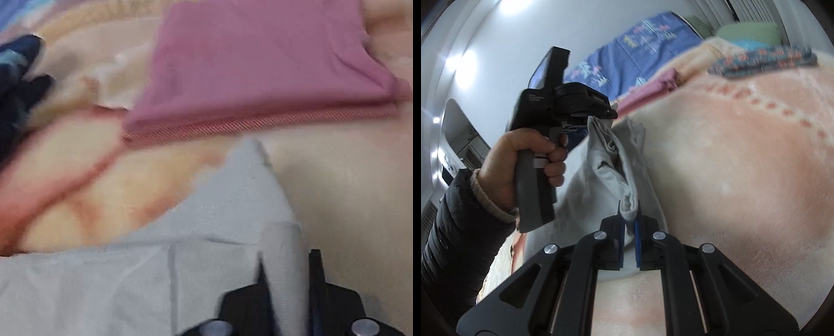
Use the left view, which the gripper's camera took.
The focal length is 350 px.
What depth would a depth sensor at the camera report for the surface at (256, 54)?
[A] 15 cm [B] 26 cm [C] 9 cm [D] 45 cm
[B] 26 cm

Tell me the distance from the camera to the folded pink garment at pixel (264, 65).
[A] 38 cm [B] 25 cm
[B] 25 cm

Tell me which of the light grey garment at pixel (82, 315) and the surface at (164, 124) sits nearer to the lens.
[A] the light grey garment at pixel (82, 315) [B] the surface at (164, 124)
[A] the light grey garment at pixel (82, 315)

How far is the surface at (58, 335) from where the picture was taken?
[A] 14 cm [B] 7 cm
[A] 14 cm

